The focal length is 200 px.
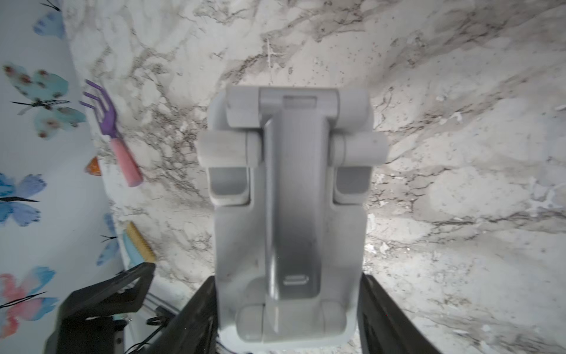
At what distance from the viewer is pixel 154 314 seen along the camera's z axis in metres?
0.527

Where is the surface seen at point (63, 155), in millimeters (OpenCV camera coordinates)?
(-550, -47, 491)

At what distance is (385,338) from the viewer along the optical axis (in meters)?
0.070

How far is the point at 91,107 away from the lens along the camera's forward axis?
0.440m

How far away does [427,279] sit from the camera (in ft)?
0.681

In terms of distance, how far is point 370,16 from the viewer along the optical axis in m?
0.182

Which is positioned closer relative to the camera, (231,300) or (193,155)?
(231,300)

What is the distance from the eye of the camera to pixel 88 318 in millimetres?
183

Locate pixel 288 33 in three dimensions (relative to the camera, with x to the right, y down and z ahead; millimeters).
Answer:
(4, -146, 218)

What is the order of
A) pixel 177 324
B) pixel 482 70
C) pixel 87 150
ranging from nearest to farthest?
pixel 177 324 < pixel 482 70 < pixel 87 150

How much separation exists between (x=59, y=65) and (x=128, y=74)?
0.279m

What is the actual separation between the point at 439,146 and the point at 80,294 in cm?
35.7

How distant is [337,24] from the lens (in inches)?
7.68

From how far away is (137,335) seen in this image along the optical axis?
617mm

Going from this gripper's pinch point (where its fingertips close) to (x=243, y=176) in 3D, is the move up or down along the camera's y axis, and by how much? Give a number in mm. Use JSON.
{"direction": "up", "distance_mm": 51}

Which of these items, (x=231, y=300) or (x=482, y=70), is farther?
(x=482, y=70)

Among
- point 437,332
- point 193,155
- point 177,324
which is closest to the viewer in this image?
point 177,324

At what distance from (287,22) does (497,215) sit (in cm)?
26.5

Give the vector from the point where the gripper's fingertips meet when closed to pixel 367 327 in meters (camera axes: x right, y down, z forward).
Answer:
(0.033, 0.007, -0.014)

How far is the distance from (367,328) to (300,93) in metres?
0.089

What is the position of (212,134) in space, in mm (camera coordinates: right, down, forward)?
(-24, -13, 65)

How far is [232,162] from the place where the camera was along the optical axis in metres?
0.067

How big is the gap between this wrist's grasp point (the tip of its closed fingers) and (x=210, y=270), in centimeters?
33.8

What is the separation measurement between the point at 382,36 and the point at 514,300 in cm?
25.4

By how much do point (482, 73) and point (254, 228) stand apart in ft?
0.687

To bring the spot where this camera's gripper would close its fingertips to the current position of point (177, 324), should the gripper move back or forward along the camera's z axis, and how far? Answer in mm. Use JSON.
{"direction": "back", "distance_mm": 28}

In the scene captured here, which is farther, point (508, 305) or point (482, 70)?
point (508, 305)
